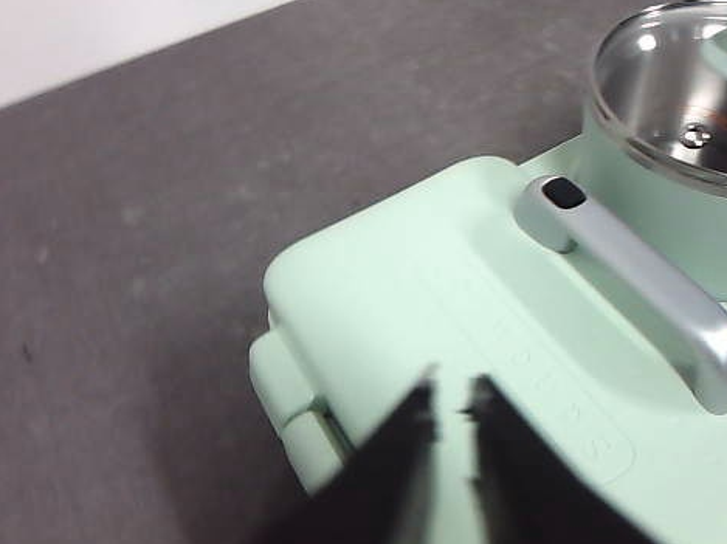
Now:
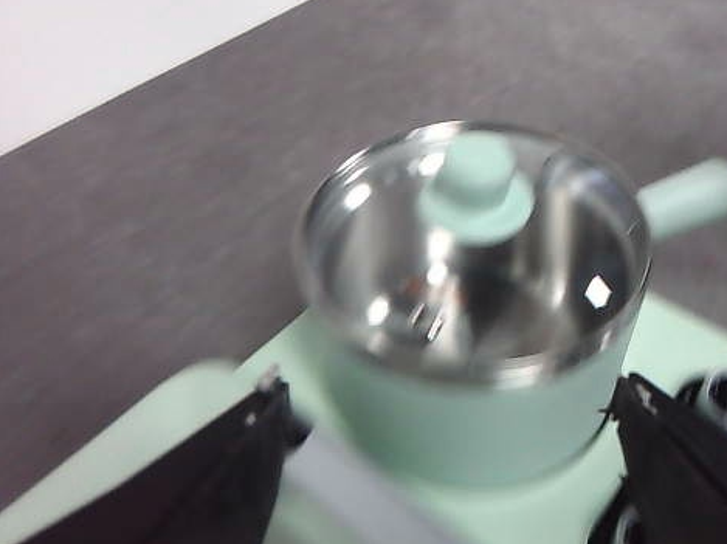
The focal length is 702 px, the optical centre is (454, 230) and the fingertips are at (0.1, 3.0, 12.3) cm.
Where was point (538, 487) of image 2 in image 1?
out of view
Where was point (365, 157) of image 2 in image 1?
[658, 12]
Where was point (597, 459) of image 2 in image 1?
out of view
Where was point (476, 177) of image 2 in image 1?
out of view
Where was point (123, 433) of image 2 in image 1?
[419, 195]
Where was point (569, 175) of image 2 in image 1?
out of view
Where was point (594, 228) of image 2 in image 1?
out of view
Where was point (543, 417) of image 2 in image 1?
out of view
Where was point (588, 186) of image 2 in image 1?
out of view
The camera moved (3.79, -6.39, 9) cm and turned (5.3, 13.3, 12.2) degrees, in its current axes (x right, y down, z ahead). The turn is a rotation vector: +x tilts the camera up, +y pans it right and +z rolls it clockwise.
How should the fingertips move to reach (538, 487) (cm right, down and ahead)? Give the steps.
Same point in image 1: out of view, so can't triangulate
Depth ≈ 32.6 cm
Right of the camera = (x - centre x) · depth / focal length = (538 - 454) · 32.6 / 702 = 3.9 cm
Down from the camera = (y - centre y) · depth / focal length = (487 - 230) · 32.6 / 702 = 11.9 cm
From the fingertips = (right, down, depth) - fingertips = (3.9, 11.9, 32.6) - (0.1, 3.0, 12.3) = (3.8, 8.9, 20.3) cm
Between the fingers? no
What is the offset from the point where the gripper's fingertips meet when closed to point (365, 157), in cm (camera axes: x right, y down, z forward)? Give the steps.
Same point in image 1: (658, 12)
Lens distortion: small
Corrected for the turn = (658, 12) rotated by (-5.3, -13.3, -12.2) degrees = (447, 68)
Disparity in y = 68 - 157 = -89 px
Pixels from centre = 68 - 230 = -162 px
Depth = (focal length · move down - pixels from centre · move ahead) / disparity = (702 · (-6.39) - (-162) · 9) / (-89) = (-4485.78 - (-1458)) / (-89) = -3027.78 / (-89) = 34.0 cm
Right of the camera = (x - centre x) · depth / focal length = (365 - 454) · 34.0 / 702 = -4.3 cm
Down from the camera = (y - centre y) · depth / focal length = (157 - 230) · 34.0 / 702 = -3.5 cm
From the fingertips = (right, down, depth) - fingertips = (-4.3, -3.5, 34.0) - (0.1, 3.0, 12.3) = (-4.4, -6.5, 21.7) cm
Between the fingers? no
